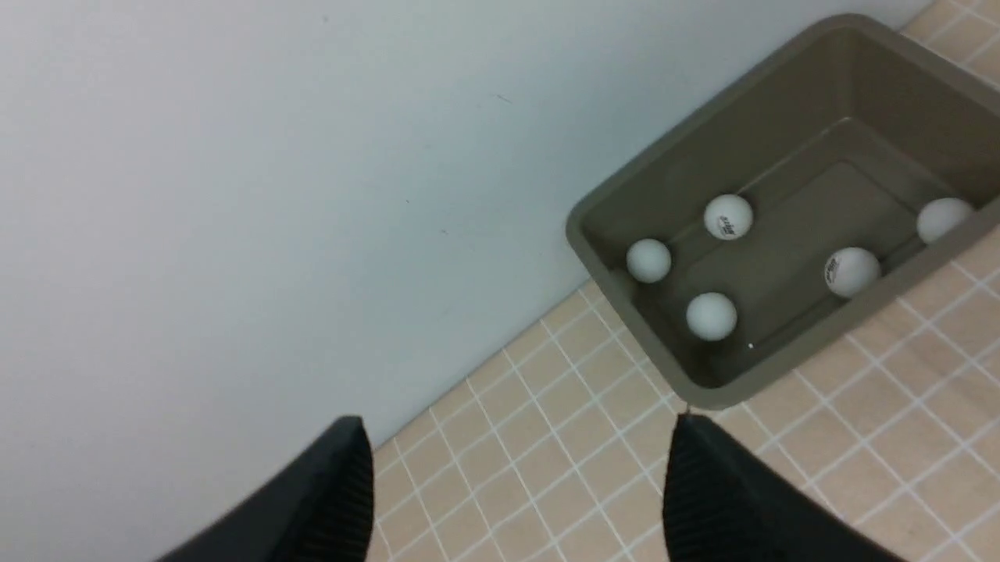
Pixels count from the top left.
Grasp planning: width of the ball at x=709, y=309? Reply in plain English.
I'd say 3.9 centimetres.

